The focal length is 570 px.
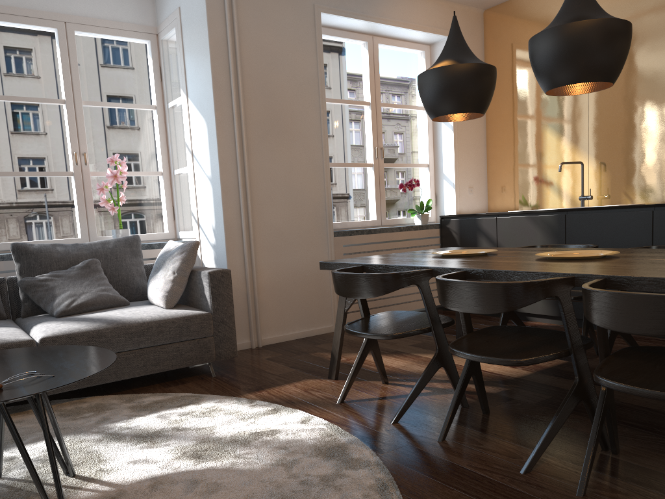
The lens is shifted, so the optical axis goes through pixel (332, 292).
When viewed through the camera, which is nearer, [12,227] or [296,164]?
[296,164]

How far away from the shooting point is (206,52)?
3973 millimetres

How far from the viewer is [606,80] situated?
2.38 meters

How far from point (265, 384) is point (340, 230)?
1.79 metres

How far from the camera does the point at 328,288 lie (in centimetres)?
464

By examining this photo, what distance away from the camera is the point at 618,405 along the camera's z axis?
2.61 metres

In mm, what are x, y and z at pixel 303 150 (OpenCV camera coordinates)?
(-222, -1094, 4416)

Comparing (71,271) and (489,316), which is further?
(489,316)

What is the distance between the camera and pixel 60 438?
6.84ft

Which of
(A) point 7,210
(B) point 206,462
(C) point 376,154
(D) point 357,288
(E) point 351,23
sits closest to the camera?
(B) point 206,462

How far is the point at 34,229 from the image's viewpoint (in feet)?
168

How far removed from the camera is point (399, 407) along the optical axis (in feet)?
9.07

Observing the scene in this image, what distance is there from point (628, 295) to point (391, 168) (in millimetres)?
59158

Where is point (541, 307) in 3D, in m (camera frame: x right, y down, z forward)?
(1.64, 0.11, 4.52)

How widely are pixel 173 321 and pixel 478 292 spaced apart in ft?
6.41

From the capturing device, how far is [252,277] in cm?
424

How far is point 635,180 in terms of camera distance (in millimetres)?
4497

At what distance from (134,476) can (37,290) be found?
6.12 ft

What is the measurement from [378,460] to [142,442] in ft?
3.42

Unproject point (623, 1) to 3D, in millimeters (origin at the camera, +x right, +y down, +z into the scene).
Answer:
(2232, -2235, 4412)

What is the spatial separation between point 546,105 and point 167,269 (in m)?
3.58

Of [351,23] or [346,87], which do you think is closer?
[351,23]

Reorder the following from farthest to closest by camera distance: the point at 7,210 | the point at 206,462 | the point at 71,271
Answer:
1. the point at 7,210
2. the point at 71,271
3. the point at 206,462
